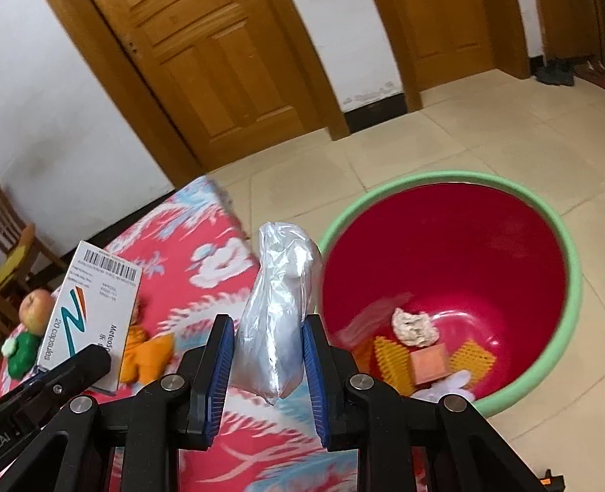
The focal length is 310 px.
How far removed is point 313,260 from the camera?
0.408 ft

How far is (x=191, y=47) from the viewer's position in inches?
51.37

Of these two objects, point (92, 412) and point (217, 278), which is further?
point (217, 278)

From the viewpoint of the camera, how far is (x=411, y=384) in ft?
1.192

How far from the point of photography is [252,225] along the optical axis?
1.317 m

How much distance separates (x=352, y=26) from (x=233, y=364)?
1499 millimetres

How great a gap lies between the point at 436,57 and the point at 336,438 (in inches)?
78.28

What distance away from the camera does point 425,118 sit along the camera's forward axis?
1394 millimetres

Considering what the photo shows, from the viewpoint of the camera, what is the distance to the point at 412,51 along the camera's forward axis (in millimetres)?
1432

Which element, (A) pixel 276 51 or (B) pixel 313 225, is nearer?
(B) pixel 313 225

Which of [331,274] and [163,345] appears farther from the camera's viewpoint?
[331,274]

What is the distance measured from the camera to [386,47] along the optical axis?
1.233 meters

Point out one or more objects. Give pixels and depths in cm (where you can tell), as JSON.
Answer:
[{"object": "crumpled paper wad", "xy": [415, 327], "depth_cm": 41.9}, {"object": "crumpled clear plastic bag", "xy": [277, 307]}, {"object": "small box", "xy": [430, 364], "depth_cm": 35.8}]

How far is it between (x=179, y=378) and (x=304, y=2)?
4.811ft

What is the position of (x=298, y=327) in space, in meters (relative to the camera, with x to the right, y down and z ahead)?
(-0.001, 0.030, 0.113)

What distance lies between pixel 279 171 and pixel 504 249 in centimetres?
133.7

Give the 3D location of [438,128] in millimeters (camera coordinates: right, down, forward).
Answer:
(661, -551, 1299)

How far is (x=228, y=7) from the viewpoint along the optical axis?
1173mm
